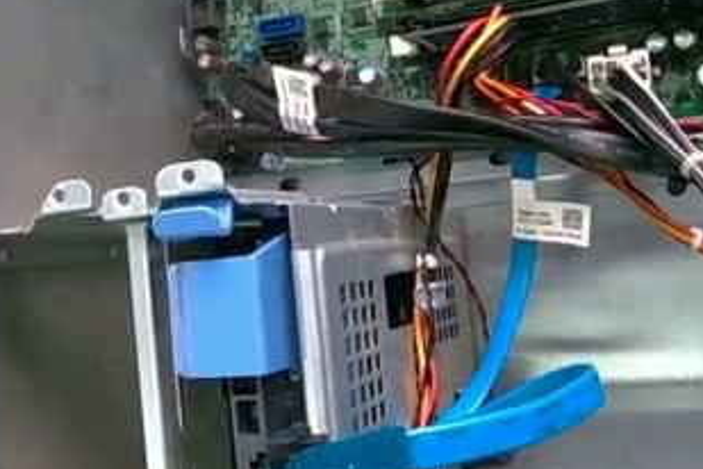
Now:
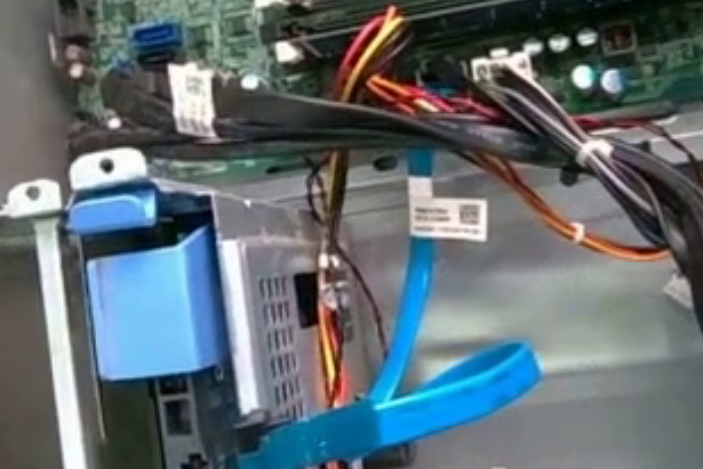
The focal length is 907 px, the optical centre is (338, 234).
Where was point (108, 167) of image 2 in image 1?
[189, 177]
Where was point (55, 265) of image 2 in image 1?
[143, 266]
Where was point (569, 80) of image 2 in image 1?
[695, 78]
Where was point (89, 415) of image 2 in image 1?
[170, 408]
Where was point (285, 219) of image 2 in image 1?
[379, 220]
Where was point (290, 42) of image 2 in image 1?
[403, 36]
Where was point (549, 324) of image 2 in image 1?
[668, 329]
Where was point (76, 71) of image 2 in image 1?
[204, 62]
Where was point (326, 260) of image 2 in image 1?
[421, 260]
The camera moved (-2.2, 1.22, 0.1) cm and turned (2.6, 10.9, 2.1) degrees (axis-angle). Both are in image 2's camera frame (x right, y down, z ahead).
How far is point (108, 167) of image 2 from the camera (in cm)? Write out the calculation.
In image 1: (189, 177)
Lens distortion: small
Without the rotation = (189, 177) rotated by (-2.6, -10.9, -2.1) degrees = (3, 226)
Disparity in x = 3 − 108 = -105 px
Pixels from centre = 3 − 338 = -335 px
Depth = (focal length × move right − pixels from centre × move ahead) ÷ disparity = (907 × (-2.2) − (-335) × 0.1) ÷ (-105) = (-1995.4 − (-33.5)) ÷ (-105) = -1961.9 ÷ (-105) = 18.7 cm
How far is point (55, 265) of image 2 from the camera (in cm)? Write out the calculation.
In image 1: (143, 266)
Lens distortion: small
Without the rotation = (143, 266) rotated by (-2.6, -10.9, -2.1) degrees = (-46, 322)
Disparity in x = -46 − 55 = -101 px
Pixels from centre = -46 − 338 = -384 px
Depth = (focal length × move right − pixels from centre × move ahead) ÷ disparity = (907 × (-2.2) − (-384) × 0.1) ÷ (-101) = (-1995.4 − (-38.4)) ÷ (-101) = -1957 ÷ (-101) = 19.4 cm
